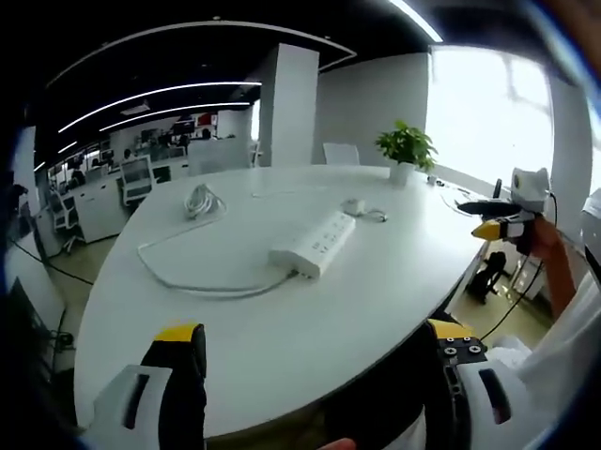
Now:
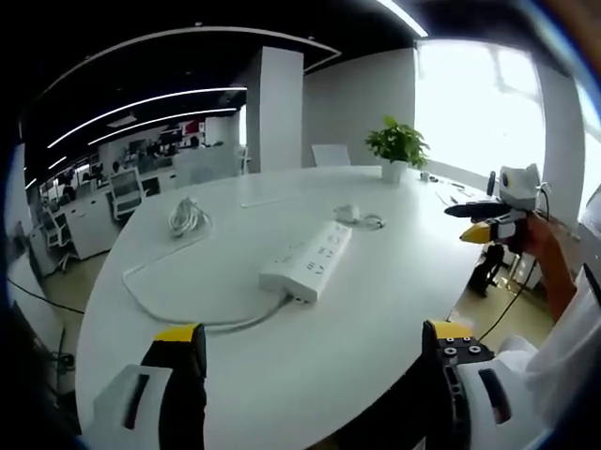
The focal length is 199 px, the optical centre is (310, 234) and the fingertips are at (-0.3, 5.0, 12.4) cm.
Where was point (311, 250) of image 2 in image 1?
[317, 233]
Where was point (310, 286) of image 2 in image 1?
[314, 262]
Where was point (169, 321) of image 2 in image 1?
[182, 288]
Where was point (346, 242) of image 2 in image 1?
[349, 230]
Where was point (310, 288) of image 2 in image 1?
[314, 264]
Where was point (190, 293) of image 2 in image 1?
[203, 265]
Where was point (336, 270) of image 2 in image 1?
[339, 253]
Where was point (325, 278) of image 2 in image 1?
[328, 258]
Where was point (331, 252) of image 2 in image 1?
[335, 237]
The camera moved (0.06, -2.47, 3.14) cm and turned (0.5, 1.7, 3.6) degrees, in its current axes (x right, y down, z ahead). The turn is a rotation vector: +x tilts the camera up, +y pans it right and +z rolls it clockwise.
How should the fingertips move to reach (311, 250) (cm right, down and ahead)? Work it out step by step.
Same point in image 1: (317, 233)
Lens distortion: small
Corrected for the turn = (317, 233) rotated by (-0.5, -1.7, -3.6) degrees = (311, 234)
Parallax in y = 234 - 250 = -16 px
Pixels from centre = 234 - 234 = 0 px
Depth = (focal length × move down - pixels from centre × move ahead) / parallax = (199 × (-2.47) - 0 × 3.14) / (-16) = (-491.53 - 0) / (-16) = -491.53 / (-16) = 30.7 cm
Right of the camera = (x - centre x) × depth / focal length = (311 - 310) × 30.7 / 199 = 0.2 cm
Down from the camera = (y - centre y) × depth / focal length = (250 - 234) × 30.7 / 199 = 2.5 cm
From the fingertips = (right, down, depth) - fingertips = (0.2, 2.5, 30.7) - (-0.3, 5.0, 12.4) = (0.5, -2.5, 18.3) cm
Between the fingers? no
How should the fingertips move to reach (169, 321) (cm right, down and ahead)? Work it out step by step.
Same point in image 1: (182, 288)
Lens distortion: too large to triangulate
Estimated depth ≈ 19.9 cm
Right of the camera ≈ -19.0 cm
Down from the camera ≈ 11.7 cm
From the fingertips = (right, down, depth) - fingertips = (-19.0, 11.7, 19.9) - (-0.3, 5.0, 12.4) = (-18.7, 6.7, 7.5) cm
Between the fingers? no
